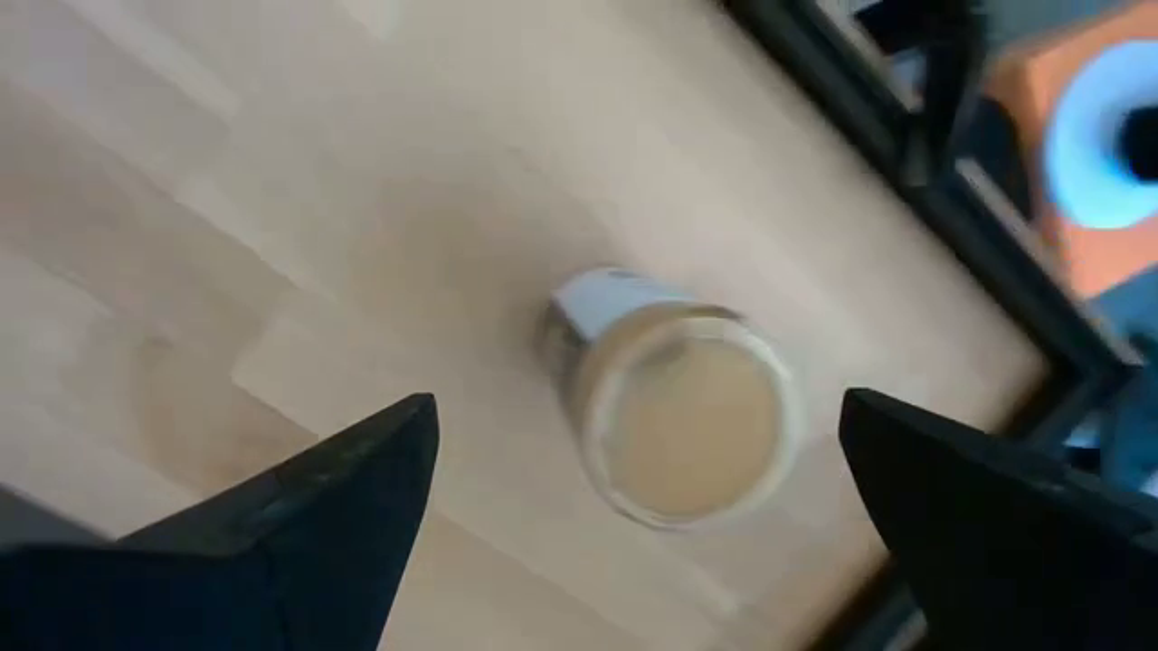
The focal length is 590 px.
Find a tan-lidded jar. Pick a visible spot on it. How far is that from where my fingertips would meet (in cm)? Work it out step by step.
Where the fingertips would meet: pixel (632, 426), depth ≈ 10.9 cm
Tan-lidded jar: pixel (677, 389), depth ≈ 14.6 cm
Forward = object depth − fingertip depth = 14.6 − 10.9 = 3.7 cm
Right of the fingertips ≈ 1.5 cm
Down from the fingertips ≈ -0.3 cm
Distance = √(forward² + right² + down²) = √(3.7² + 1.5² + (-0.3)²) = 4.0 cm
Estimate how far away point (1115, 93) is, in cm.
27.7
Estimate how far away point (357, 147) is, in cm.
22.4
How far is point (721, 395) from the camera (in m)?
0.148
